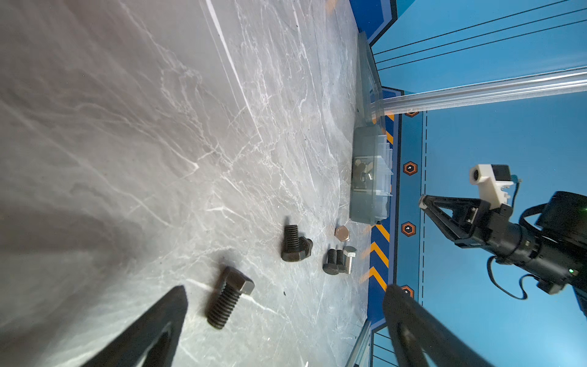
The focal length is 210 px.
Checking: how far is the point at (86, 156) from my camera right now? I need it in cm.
Approximately 8.7 cm.
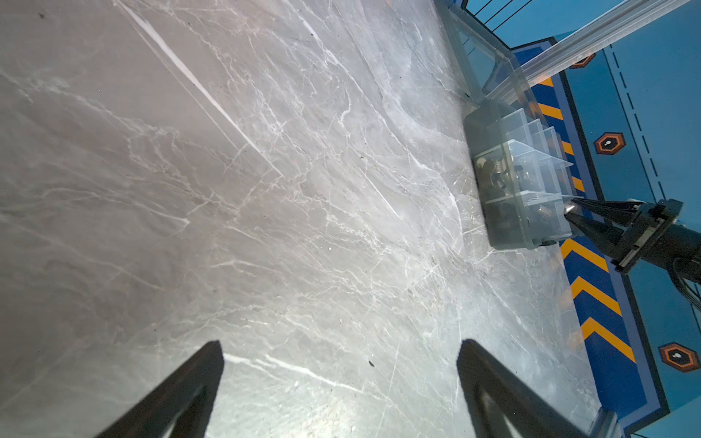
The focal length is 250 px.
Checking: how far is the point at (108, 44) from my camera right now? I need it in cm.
Approximately 14.2 cm.
